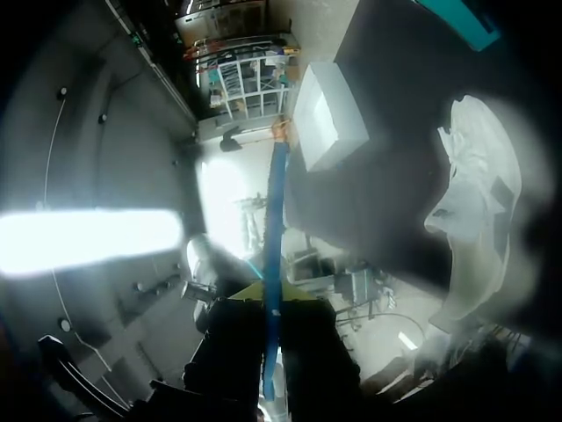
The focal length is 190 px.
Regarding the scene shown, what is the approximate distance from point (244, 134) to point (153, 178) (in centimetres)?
272.8

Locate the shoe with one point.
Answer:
(479, 192)

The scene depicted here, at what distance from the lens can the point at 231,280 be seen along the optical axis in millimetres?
272

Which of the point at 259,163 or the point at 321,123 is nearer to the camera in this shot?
the point at 321,123

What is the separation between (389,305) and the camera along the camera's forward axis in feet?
5.08

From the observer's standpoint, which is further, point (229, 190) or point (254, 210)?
point (229, 190)

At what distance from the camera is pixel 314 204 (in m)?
1.17

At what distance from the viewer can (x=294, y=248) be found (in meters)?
5.02

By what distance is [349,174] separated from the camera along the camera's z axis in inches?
23.85

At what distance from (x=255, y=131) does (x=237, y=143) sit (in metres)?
0.62

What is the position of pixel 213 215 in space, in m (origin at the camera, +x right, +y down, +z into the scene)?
(-1.592, 0.060, 4.633)

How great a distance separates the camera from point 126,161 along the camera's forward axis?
90.95 inches

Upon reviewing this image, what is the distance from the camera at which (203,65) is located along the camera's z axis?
2335mm

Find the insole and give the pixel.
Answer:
(275, 228)

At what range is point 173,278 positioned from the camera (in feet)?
11.25

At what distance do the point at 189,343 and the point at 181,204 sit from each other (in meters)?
3.34

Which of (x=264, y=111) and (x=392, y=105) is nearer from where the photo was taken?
(x=392, y=105)

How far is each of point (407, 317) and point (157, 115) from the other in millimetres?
5236

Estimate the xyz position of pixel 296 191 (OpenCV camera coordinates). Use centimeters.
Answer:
(19.0, -20.2, 167.7)
